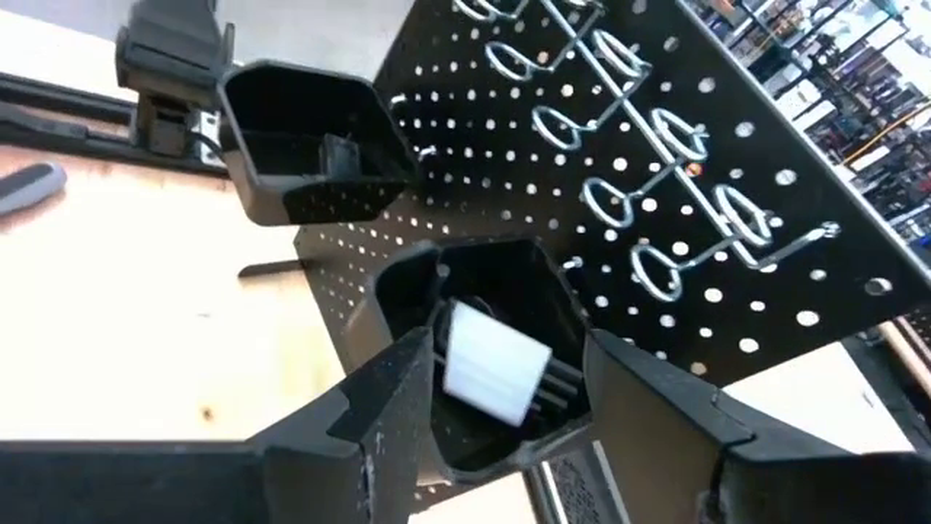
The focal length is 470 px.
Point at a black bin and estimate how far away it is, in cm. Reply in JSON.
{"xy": [285, 144], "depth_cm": 36.4}
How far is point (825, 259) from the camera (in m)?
0.194
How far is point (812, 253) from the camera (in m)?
0.196
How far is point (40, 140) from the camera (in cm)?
43.2
